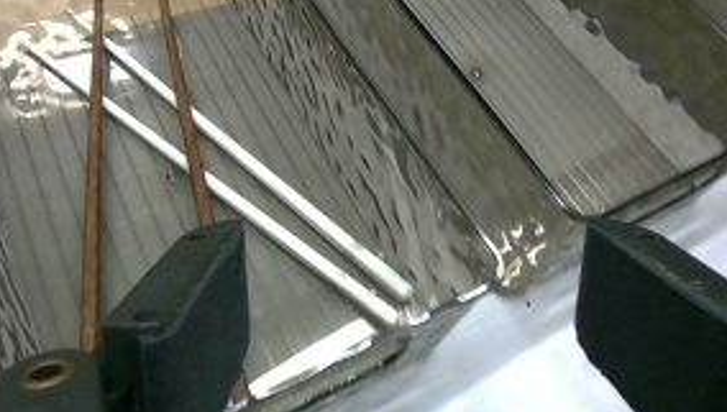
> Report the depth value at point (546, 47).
0.362 meters.
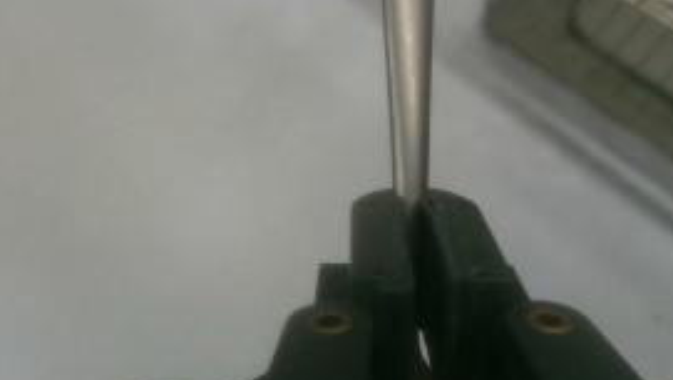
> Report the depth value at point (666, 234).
0.181 meters.
